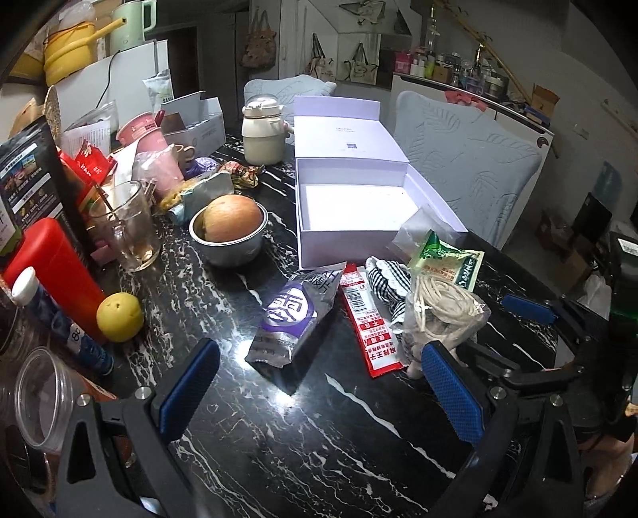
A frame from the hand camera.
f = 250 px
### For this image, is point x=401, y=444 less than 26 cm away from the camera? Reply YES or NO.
YES.

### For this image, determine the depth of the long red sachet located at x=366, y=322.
24.2 cm.

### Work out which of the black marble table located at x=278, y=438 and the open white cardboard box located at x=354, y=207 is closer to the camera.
The black marble table is closer.

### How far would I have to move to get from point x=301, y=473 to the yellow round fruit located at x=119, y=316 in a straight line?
Just about 22.5 cm.

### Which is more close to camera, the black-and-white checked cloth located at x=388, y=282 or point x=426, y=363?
Point x=426, y=363, I think.

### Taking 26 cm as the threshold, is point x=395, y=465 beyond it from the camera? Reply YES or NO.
NO.

